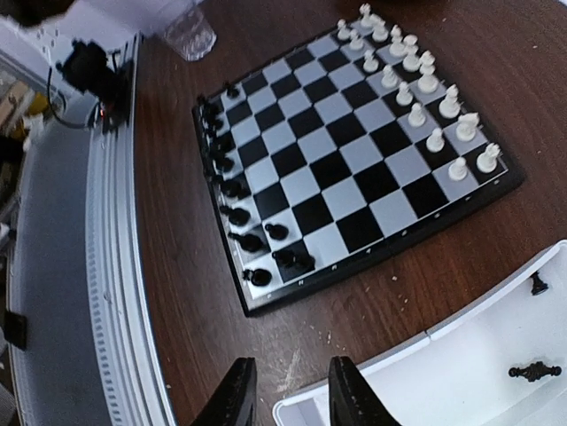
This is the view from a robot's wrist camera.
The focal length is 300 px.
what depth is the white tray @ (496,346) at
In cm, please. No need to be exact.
19cm
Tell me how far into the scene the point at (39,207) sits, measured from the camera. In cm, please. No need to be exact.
53cm
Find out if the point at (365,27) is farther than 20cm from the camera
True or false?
True
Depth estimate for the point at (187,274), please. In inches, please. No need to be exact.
13in
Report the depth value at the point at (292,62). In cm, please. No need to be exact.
34cm
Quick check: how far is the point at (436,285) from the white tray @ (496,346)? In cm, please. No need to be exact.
8cm
